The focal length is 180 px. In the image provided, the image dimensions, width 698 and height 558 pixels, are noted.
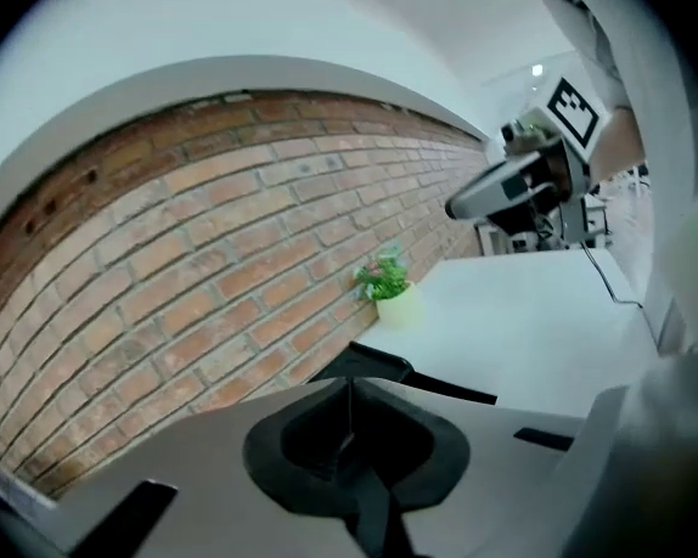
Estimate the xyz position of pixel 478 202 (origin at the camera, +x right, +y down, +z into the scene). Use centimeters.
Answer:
(12.9, -7.8, 15.6)

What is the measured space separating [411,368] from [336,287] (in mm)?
273

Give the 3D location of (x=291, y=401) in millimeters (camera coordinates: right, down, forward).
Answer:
(-26, 54, 69)

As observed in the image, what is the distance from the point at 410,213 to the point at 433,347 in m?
0.495

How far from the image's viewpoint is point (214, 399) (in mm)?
277

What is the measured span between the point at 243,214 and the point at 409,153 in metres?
0.715

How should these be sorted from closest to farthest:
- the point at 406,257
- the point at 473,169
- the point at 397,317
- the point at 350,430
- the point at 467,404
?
the point at 467,404
the point at 350,430
the point at 397,317
the point at 406,257
the point at 473,169

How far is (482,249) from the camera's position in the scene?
3.626 feet

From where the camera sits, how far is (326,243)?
1.463ft

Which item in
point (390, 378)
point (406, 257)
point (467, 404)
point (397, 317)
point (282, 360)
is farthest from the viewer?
point (406, 257)

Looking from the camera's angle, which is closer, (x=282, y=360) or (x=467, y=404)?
(x=467, y=404)

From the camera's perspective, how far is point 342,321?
1.511 ft

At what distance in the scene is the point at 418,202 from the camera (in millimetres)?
695

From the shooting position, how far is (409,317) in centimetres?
45.6

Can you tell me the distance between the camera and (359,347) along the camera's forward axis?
32.1 cm

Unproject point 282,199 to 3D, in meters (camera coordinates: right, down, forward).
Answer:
(-0.148, -0.180, 0.387)

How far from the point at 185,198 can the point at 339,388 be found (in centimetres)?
41.8

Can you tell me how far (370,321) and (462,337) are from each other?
249 mm

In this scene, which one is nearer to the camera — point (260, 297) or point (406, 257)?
point (260, 297)

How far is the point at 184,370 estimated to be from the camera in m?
0.253

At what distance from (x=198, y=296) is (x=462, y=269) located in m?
0.753

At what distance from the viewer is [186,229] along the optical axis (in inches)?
10.77

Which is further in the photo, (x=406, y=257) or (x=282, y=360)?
(x=406, y=257)
